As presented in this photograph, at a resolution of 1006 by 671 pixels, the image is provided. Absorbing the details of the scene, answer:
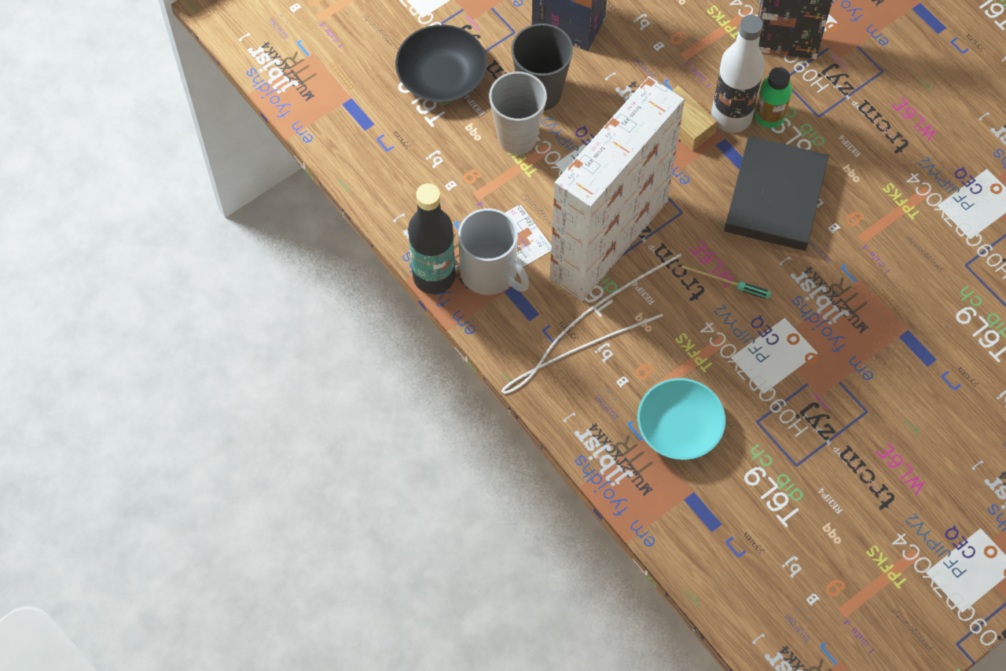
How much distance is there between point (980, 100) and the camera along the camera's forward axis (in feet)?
8.814

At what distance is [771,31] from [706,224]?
0.310 metres

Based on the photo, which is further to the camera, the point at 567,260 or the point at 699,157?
the point at 699,157

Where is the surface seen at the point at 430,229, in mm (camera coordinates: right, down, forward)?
(-95, -140, 2404)

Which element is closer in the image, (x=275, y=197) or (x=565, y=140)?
(x=565, y=140)

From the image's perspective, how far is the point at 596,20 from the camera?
8.845ft

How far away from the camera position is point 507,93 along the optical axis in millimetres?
2605

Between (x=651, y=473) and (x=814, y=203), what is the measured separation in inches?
18.27

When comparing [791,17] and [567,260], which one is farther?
[791,17]

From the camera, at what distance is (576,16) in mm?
2655

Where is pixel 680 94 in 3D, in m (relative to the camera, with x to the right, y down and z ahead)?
(0.256, -0.348, 2.651)

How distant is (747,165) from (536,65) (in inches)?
13.50

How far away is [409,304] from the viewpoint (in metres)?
3.278

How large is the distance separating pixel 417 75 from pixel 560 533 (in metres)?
0.850

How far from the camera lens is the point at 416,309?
3.273m

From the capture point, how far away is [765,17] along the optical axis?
2.641 m

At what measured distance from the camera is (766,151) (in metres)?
2.621
